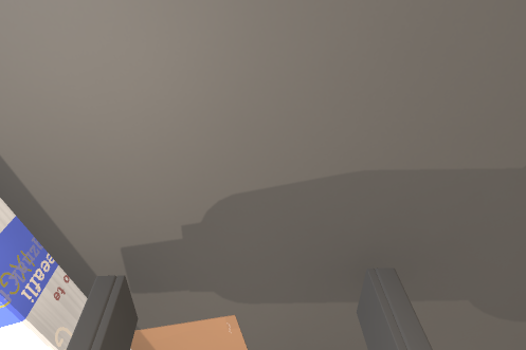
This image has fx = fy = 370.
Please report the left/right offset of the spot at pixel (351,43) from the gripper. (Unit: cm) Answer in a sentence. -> The arm's lateral step to align the jaws with the spot at pixel (351,43) is 2.4cm right.
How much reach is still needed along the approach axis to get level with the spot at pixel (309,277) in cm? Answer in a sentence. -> For the fingertips to be even with the spot at pixel (309,277), the arm must advance 0.9cm.
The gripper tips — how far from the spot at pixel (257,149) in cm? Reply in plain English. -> Straight-line range from the fingertips to the spot at pixel (257,149): 4.4cm.
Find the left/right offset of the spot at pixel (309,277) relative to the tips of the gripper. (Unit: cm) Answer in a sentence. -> In the left-right direction, the spot at pixel (309,277) is displaced from the claw by 2.0cm right.
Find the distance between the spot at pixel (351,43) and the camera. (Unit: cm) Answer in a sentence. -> The spot at pixel (351,43) has a depth from the camera of 8.2cm.
